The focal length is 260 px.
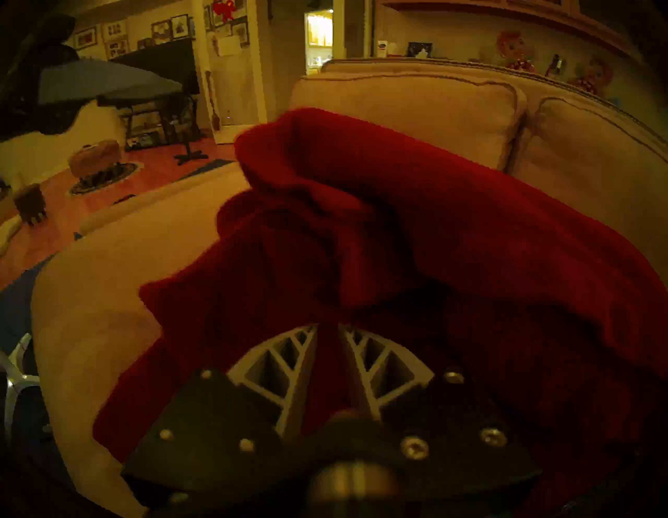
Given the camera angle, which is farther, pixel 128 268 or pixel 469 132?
pixel 469 132

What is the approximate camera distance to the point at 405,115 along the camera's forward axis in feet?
1.73

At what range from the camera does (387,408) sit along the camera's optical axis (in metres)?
0.07

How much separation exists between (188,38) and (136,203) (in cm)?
412.2

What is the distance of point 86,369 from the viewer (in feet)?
0.69

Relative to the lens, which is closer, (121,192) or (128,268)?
(128,268)

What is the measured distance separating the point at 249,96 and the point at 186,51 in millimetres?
1332

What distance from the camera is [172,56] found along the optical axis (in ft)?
9.88

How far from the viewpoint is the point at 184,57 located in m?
3.05

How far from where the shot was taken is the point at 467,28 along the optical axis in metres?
1.44

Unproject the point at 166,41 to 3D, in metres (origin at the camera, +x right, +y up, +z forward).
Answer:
(-2.555, 3.381, 3.168)

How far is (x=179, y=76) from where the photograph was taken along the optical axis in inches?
124.16

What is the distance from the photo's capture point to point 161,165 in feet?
9.11

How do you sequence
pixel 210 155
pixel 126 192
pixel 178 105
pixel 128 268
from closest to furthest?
pixel 128 268, pixel 126 192, pixel 210 155, pixel 178 105

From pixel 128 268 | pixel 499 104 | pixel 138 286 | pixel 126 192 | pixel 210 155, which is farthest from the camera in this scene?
pixel 210 155

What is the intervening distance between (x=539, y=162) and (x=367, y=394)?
57.6 centimetres

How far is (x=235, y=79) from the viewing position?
2.96 m

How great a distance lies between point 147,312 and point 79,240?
1.048ft

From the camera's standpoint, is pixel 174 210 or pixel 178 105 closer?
pixel 174 210

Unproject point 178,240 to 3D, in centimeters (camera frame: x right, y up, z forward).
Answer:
(-23.4, 2.5, 37.8)

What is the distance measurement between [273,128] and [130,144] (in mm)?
4816

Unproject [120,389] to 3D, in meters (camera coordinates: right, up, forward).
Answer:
(-0.143, -0.092, 0.147)

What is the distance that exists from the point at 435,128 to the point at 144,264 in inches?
22.84
